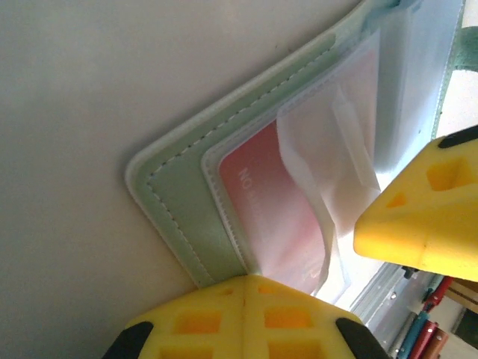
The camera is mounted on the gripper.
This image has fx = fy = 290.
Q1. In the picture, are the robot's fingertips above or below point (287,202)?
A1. Below.

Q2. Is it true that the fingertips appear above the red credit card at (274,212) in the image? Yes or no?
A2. No.

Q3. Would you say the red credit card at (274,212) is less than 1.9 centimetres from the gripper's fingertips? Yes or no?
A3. No.

